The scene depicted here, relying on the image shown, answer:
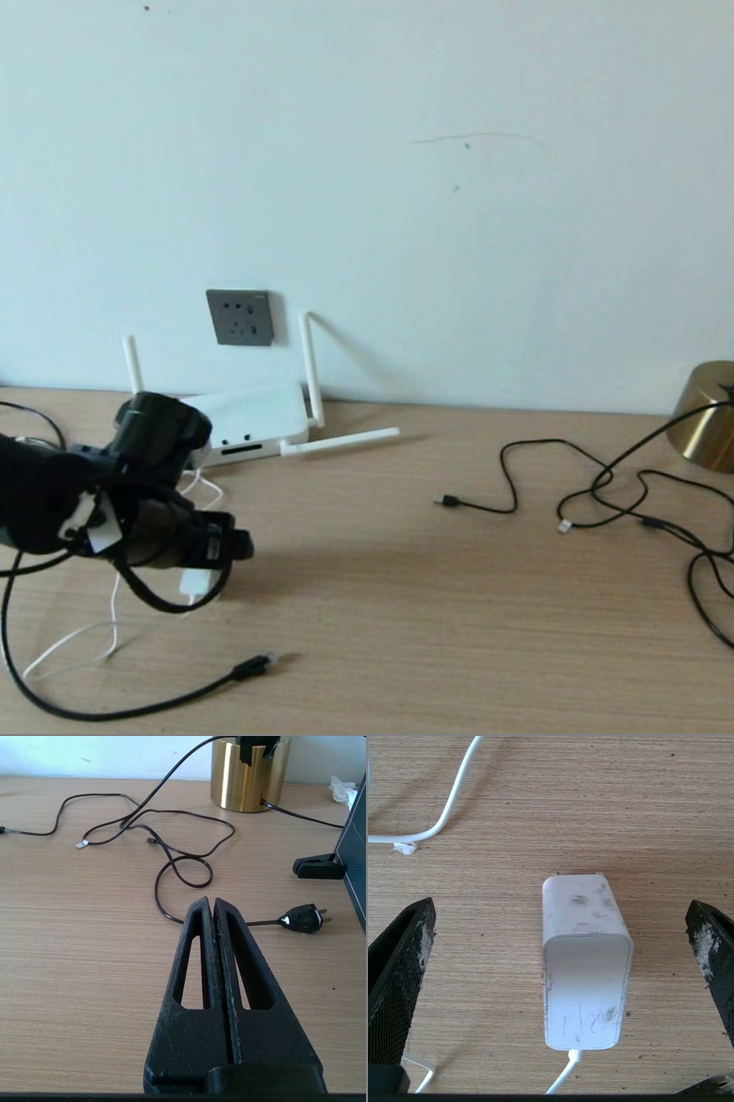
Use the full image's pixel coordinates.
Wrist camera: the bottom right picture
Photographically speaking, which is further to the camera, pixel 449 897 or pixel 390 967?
pixel 449 897

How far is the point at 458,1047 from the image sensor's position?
16.7 cm

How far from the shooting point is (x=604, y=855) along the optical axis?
0.501ft

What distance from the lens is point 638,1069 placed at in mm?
176

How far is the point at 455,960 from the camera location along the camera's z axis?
0.518ft

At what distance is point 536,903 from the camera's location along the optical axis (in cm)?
15.5

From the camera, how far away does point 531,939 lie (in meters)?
0.158

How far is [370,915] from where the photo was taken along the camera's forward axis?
15.1 cm

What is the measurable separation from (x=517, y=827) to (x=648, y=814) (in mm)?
59

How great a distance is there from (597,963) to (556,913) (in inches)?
0.88

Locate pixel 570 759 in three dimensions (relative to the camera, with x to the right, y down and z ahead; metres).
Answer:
(0.008, -0.069, 0.143)

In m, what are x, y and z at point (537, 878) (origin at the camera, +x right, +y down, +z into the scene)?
(-0.007, -0.018, 0.153)

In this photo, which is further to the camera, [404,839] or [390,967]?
[404,839]

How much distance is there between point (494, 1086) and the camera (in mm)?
173

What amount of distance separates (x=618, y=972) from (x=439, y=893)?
8.9 centimetres

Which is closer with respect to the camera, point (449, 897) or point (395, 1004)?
point (395, 1004)
